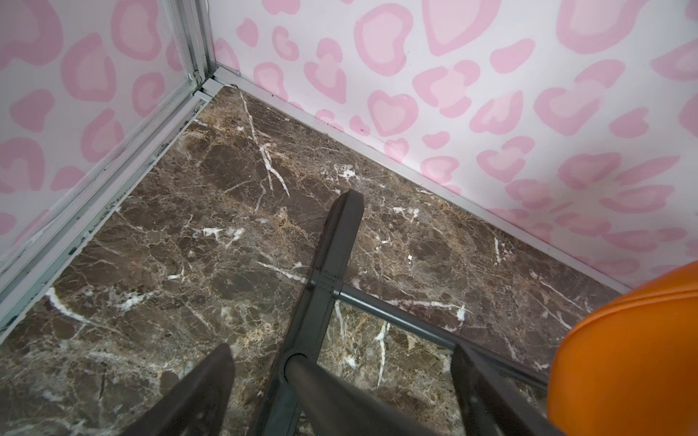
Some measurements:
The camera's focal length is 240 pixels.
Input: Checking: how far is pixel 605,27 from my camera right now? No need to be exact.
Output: 22 centimeters
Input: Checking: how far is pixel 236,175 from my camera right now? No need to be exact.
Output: 31 centimeters
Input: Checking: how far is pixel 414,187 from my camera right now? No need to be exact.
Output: 39 centimeters
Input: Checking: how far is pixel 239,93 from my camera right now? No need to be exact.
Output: 36 centimeters
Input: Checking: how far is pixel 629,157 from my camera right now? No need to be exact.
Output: 30 centimeters
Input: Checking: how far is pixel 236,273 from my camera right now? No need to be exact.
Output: 27 centimeters
